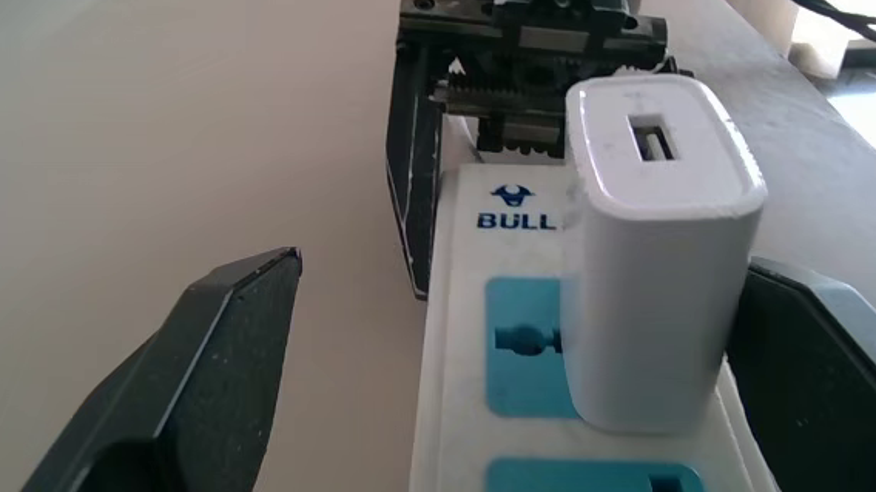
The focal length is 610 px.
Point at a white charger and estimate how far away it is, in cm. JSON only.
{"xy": [656, 255], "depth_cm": 8.0}
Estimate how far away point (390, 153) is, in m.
0.165
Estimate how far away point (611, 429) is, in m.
0.095
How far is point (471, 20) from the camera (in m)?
0.174
